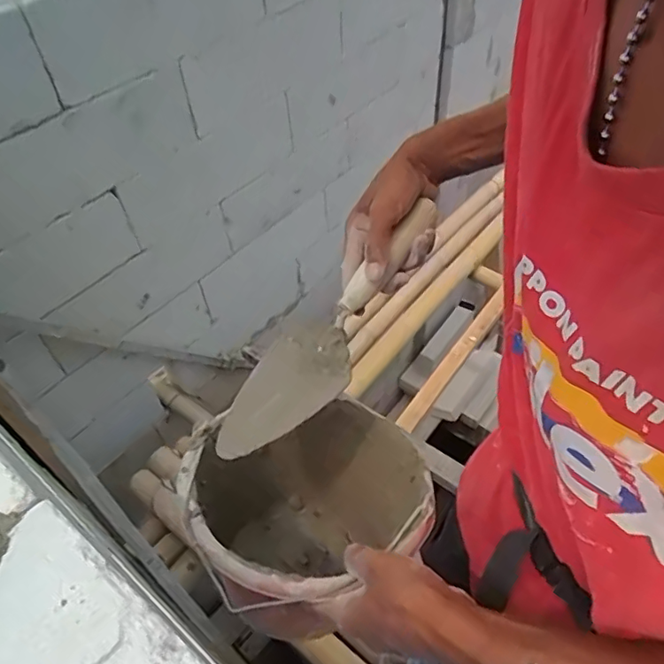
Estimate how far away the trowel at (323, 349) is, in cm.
51.6
